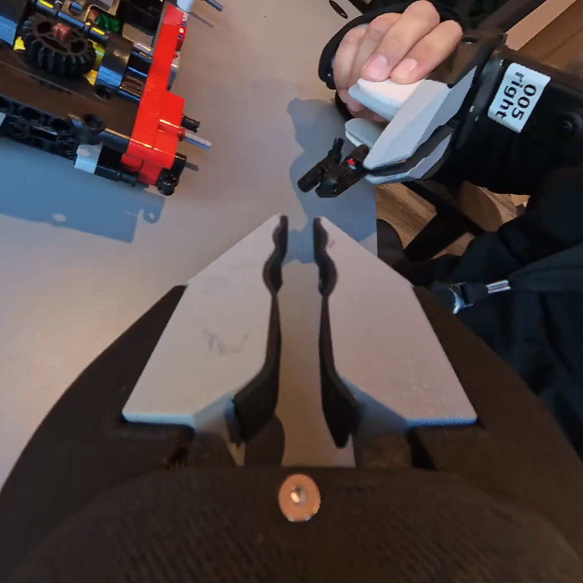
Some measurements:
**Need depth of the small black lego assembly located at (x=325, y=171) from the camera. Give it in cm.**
Approx. 16.3 centimetres.

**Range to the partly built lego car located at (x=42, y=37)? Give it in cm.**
Approx. 10.9 centimetres.

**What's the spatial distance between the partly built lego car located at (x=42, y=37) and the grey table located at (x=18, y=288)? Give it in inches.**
Approx. 3.4 inches.

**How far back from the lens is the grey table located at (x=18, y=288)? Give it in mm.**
Approx. 130 millimetres.

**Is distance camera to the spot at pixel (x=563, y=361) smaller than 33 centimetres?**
Yes.

